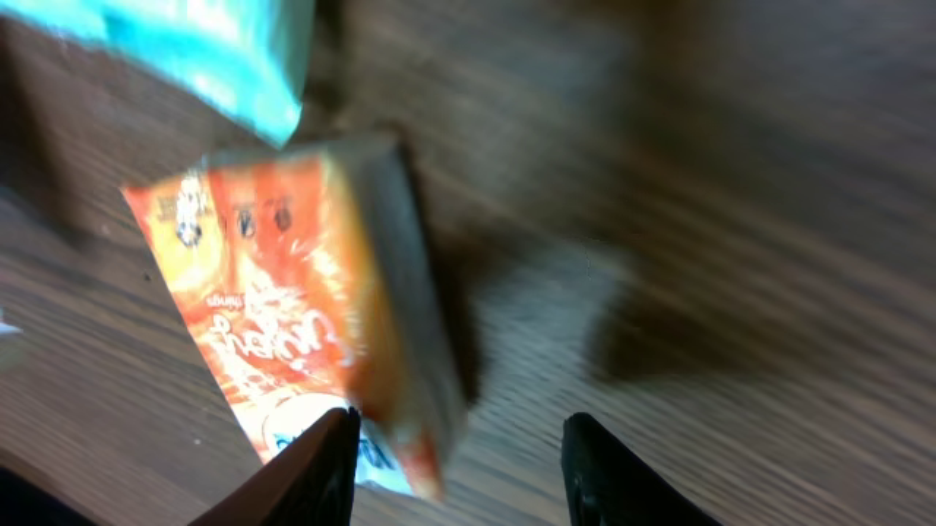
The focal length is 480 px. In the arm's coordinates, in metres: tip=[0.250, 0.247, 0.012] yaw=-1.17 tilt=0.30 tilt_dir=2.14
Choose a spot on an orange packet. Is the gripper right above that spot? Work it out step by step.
Orange packet: pixel (278, 292)
Going straight down, the gripper lands at: (488, 370)
Error right in the image ≈ -0.034 m
Error up in the image ≈ 0.030 m
Image right, in the arm's axes = (cos(yaw), sin(yaw)) = (cos(-1.17), sin(-1.17)) = (0.390, -0.921)
Image up, in the arm's axes = (-sin(yaw), cos(yaw)) = (0.921, 0.390)
Move = error right × image right + error up × image up = -0.034 × (0.390, -0.921) + 0.030 × (0.921, 0.390) = (0.014, 0.043) m
New position = tip + move = (0.250, 0.247) + (0.014, 0.043) = (0.264, 0.290) m
Distance to move = √(0.014² + 0.043²) = 0.045 m
Lined up (within 0.02 m)? 0.045 ≥ 0.02, so no
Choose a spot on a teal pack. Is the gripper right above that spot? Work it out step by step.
Teal pack: pixel (205, 43)
Going straight down, the gripper lands at: (488, 370)
Error right in the image ≈ -0.042 m
Error up in the image ≈ 0.071 m
Image right, in the arm's axes = (cos(yaw), sin(yaw)) = (cos(-1.17), sin(-1.17)) = (0.390, -0.921)
Image up, in the arm's axes = (-sin(yaw), cos(yaw)) = (0.921, 0.390)
Move = error right × image right + error up × image up = -0.042 × (0.390, -0.921) + 0.071 × (0.921, 0.390) = (0.049, 0.066) m
New position = tip + move = (0.250, 0.247) + (0.049, 0.066) = (0.299, 0.313) m
Distance to move = √(0.049² + 0.066²) = 0.082 m
Lined up (within 0.02 m)? 0.082 ≥ 0.02, so no
